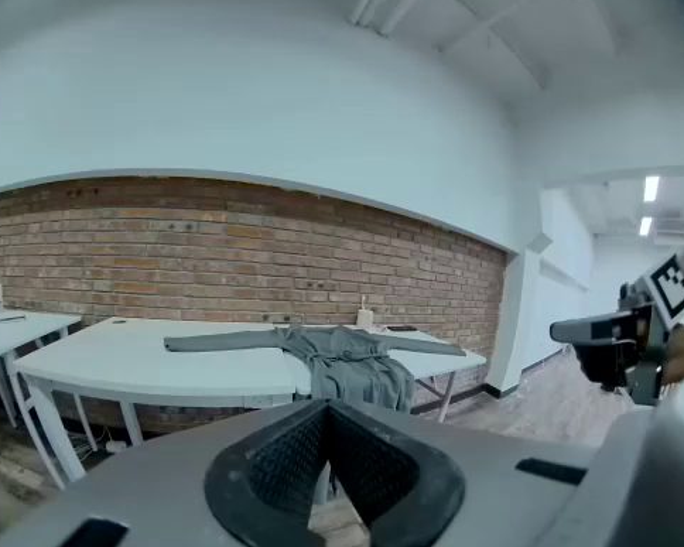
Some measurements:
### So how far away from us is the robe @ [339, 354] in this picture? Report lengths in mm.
Roughly 642 millimeters from the viewpoint.

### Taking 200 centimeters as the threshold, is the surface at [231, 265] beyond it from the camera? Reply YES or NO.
NO

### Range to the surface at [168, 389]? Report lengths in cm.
It's roughly 32.9 centimeters from the lens.

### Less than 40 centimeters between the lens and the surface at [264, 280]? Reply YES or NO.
NO

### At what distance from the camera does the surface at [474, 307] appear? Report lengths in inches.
The depth is 65.1 inches.

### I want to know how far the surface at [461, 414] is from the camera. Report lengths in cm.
Its depth is about 144.7 centimeters.

